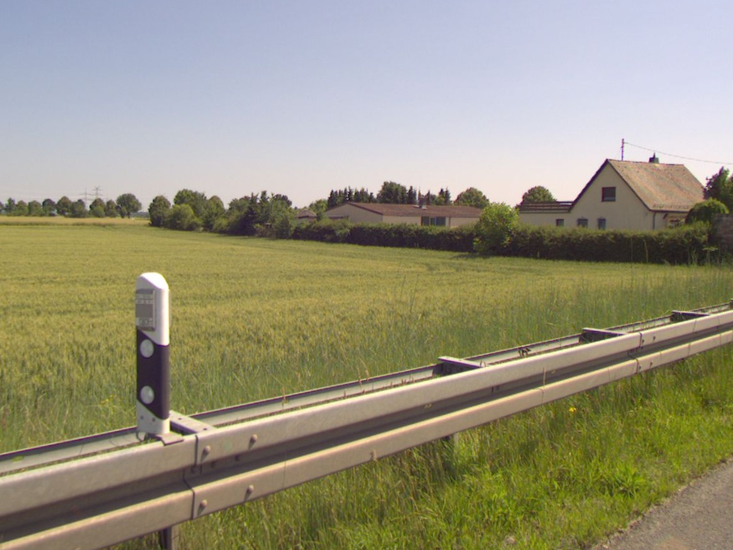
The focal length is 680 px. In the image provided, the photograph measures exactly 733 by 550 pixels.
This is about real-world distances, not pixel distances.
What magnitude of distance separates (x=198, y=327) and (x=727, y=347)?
25.3 ft

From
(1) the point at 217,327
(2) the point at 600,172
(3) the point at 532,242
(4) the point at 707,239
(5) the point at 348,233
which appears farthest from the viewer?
(5) the point at 348,233

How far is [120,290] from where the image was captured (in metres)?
20.6

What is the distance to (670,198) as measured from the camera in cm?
6244

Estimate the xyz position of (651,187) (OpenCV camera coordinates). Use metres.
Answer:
(24.14, -7.35, 62.59)

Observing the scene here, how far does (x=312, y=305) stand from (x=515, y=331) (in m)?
8.46

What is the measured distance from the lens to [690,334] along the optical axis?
6.14 m

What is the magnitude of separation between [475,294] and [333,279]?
8.83m

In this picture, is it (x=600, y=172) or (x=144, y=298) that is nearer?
(x=144, y=298)

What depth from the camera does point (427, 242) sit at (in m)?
60.9

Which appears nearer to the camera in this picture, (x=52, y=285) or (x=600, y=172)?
(x=52, y=285)

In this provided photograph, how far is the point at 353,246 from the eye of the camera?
63292mm

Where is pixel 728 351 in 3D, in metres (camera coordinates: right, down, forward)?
(3.51, 0.70, 7.40)

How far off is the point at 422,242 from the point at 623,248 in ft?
64.4

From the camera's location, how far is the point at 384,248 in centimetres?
5930

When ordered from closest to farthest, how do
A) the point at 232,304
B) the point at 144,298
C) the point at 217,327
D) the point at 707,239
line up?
the point at 217,327
the point at 232,304
the point at 144,298
the point at 707,239

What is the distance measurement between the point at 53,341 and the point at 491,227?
45.0m

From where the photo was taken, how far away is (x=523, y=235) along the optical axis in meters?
50.7

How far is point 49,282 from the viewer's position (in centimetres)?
2284

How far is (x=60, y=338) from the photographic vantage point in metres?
10.3

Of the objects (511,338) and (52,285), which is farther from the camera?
(52,285)

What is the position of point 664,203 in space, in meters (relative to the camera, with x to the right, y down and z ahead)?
(24.58, -5.91, 61.35)

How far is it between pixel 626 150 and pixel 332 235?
1117 inches
